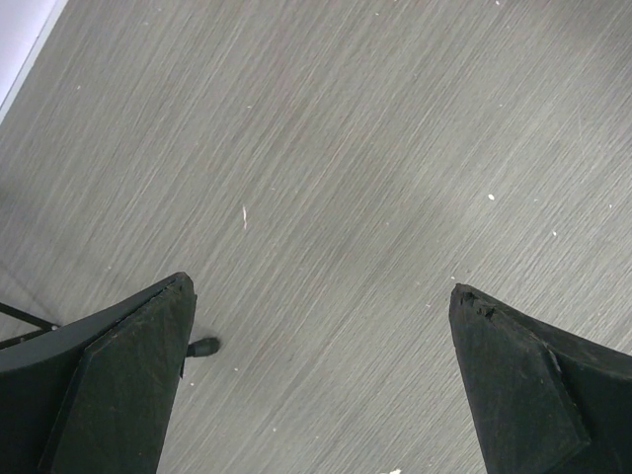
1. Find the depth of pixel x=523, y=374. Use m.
about 0.091 metres
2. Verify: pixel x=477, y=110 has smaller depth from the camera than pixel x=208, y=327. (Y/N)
Y
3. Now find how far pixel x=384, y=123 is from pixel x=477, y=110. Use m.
about 0.084 metres
